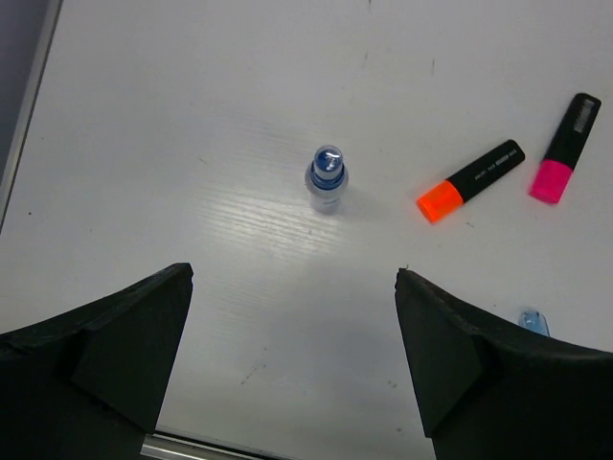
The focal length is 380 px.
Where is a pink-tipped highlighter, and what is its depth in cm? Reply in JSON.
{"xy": [569, 141], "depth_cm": 33.1}
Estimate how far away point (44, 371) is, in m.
0.068
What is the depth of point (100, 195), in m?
0.353
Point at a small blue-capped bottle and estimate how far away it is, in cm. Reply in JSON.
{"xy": [327, 177], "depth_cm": 23.3}
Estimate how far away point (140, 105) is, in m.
0.358
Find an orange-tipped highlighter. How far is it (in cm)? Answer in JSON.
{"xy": [463, 186], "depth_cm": 32.9}
